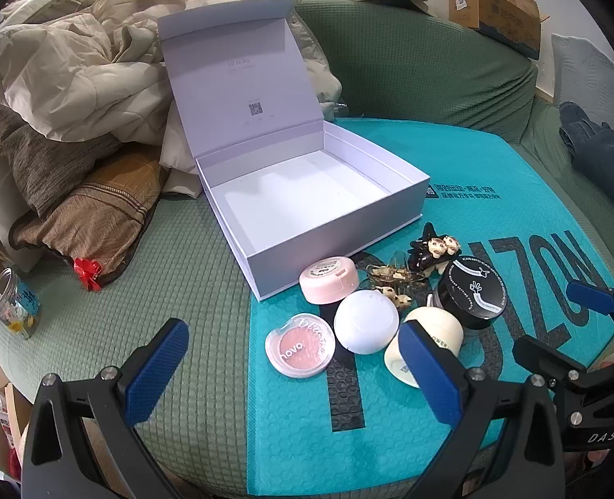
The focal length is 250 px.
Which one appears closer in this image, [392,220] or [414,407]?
[414,407]

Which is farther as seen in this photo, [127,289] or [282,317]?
[127,289]

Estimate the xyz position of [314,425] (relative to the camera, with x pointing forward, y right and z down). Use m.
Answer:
(0.151, 0.007, 0.129)

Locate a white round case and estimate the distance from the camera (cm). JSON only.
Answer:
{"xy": [364, 321], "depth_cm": 17.5}

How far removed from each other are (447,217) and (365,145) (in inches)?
6.00

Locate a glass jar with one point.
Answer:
(12, 305)

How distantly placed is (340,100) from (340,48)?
13.9 cm

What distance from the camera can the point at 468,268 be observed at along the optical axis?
0.183m

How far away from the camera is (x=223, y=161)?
0.338m

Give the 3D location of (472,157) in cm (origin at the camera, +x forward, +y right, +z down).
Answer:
(42.4, 35.8, -19.3)

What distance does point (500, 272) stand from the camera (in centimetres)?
23.9

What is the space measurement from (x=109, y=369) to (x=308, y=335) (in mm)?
153

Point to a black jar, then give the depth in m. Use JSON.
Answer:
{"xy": [475, 293], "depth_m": 0.165}

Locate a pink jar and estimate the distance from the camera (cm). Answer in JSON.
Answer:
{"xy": [329, 279], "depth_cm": 19.3}

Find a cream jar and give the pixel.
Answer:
(432, 338)

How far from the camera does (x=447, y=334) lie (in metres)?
0.147

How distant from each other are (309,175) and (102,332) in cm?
34.6

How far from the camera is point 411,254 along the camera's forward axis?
24.5 cm

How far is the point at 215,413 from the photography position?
159mm

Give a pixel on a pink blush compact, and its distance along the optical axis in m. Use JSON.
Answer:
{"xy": [299, 344], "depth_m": 0.187}

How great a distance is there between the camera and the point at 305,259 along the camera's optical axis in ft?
0.727

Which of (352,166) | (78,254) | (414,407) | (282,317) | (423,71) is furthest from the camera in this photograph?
(423,71)

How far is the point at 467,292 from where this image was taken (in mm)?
166
